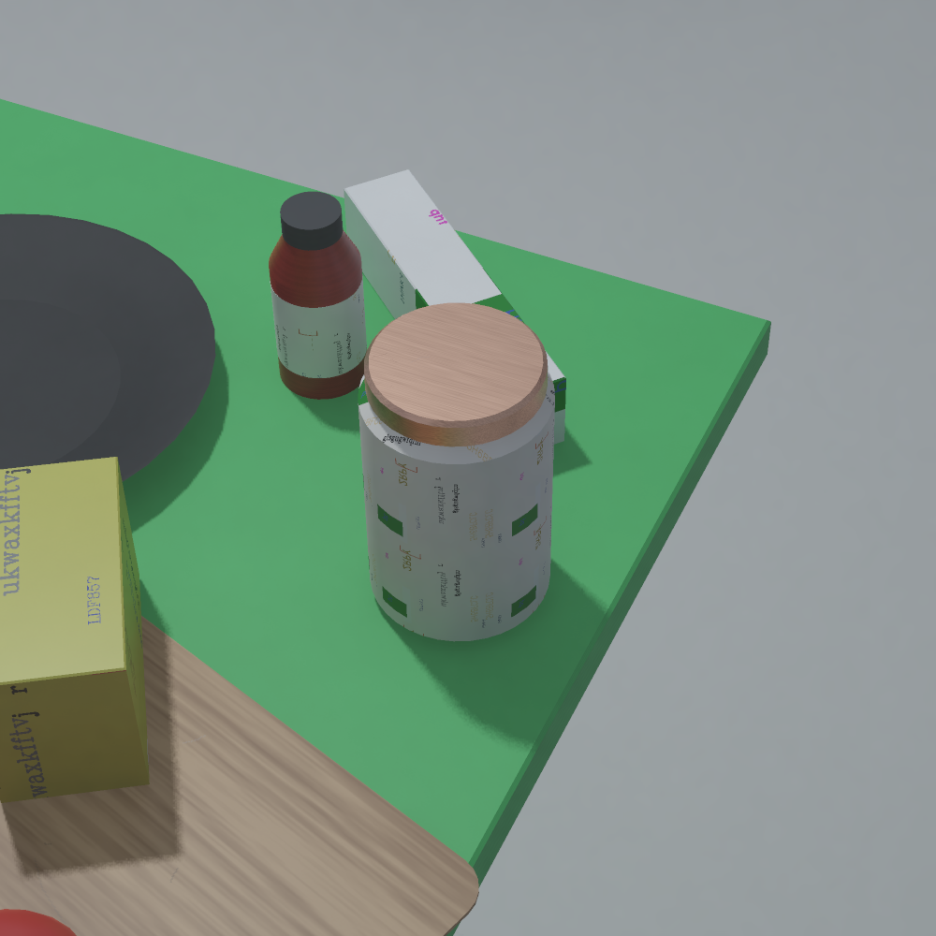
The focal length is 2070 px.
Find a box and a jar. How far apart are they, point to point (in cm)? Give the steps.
Box: pixel (69, 634), depth ≈ 85.2 cm
Jar: pixel (458, 470), depth ≈ 86.6 cm
Gap across the image ≈ 17.4 cm
Depth gap = 86.6 − 85.2 = 1.4 cm
Straight-line distance = √(gap across the image² + depth gap²) = √(17.4² + 1.4²) = 17.5 cm
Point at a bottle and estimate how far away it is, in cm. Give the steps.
Pixel: (317, 299)
Opposite edges: (271, 299), (362, 291)
Span in the image = √((362 − 271)² + (299 − 291)²) = 91 px
True span ≈ 4.6 cm
Distance = focal length × true span ÷ span in the image = 2070 × 4.6 ÷ 91 = 104.6 cm
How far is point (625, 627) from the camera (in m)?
1.797
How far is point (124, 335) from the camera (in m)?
1.091
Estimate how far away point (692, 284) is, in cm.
211.7
